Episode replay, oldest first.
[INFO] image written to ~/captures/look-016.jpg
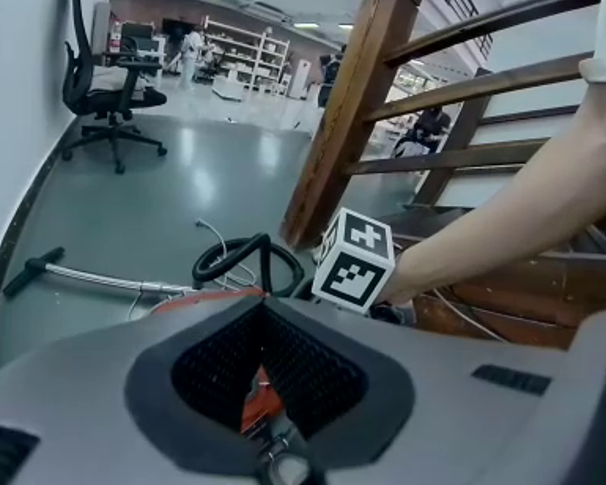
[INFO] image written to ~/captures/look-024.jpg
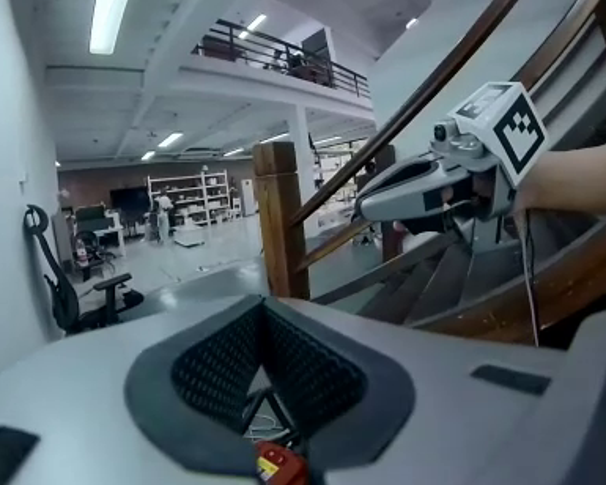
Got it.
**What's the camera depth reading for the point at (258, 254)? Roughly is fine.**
Roughly 388 cm.

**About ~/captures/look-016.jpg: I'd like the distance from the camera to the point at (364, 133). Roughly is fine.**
Depth: 86 cm.

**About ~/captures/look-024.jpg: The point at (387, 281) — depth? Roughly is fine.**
Approximately 215 cm.

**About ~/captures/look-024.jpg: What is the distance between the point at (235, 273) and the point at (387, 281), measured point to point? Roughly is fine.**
roughly 191 cm

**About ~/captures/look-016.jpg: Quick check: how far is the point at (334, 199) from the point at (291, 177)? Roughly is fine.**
roughly 92 cm

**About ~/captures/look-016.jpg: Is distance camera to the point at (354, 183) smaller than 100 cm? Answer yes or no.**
No.

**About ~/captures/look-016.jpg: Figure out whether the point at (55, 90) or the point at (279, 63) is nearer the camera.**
The point at (55, 90) is closer to the camera.

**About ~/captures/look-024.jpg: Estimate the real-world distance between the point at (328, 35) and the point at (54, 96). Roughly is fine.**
Somewhere around 609 cm.

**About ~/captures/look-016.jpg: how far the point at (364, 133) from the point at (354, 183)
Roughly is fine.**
Best guess: 145 cm.

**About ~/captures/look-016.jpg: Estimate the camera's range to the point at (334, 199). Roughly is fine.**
Around 106 cm.

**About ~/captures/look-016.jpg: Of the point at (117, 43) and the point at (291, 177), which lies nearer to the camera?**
That would be the point at (117, 43).

